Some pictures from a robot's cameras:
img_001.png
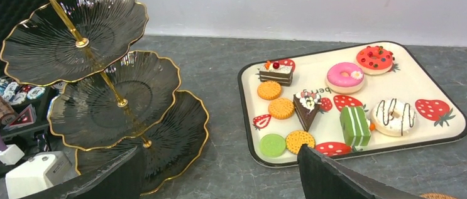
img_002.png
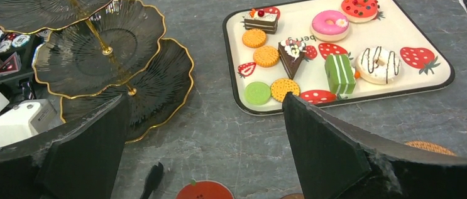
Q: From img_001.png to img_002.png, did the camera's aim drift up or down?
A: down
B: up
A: A
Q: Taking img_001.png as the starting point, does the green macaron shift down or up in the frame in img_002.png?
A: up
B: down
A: A
